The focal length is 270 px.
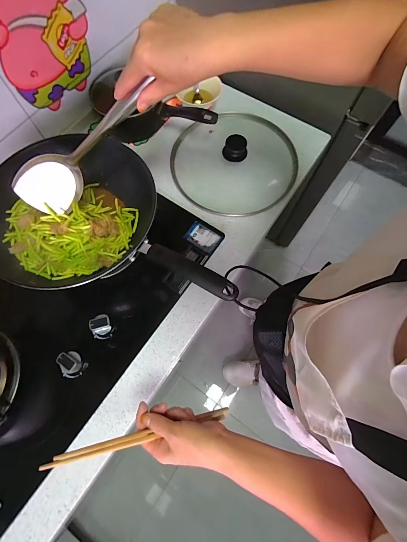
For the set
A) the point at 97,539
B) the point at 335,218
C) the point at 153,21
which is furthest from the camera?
the point at 335,218

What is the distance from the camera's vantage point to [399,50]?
262mm

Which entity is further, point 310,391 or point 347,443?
point 310,391

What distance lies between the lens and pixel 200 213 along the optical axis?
66.7cm

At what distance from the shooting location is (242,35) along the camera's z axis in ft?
0.889

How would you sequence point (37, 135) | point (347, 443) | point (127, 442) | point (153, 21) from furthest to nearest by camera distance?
point (37, 135), point (127, 442), point (153, 21), point (347, 443)

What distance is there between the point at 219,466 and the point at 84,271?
0.388 metres

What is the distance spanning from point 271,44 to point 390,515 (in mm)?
429

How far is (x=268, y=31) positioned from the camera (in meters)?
0.272

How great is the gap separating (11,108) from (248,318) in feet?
3.893

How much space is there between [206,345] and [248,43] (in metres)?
1.237

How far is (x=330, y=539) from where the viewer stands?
299mm

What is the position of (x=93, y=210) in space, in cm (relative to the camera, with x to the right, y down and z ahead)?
(-23.9, -13.1, 57.8)

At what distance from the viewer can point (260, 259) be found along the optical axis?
4.773 ft

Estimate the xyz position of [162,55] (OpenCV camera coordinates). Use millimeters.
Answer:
(-43, -229, 282)

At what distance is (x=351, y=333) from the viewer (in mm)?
265

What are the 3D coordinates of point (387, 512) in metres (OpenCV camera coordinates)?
(0.139, 0.183, 0.210)

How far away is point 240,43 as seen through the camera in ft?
0.898

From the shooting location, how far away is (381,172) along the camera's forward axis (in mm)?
1652

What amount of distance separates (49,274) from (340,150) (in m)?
0.835

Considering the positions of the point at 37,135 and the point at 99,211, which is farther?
the point at 37,135

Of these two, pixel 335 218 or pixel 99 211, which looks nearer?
pixel 99 211

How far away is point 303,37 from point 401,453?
0.377 metres
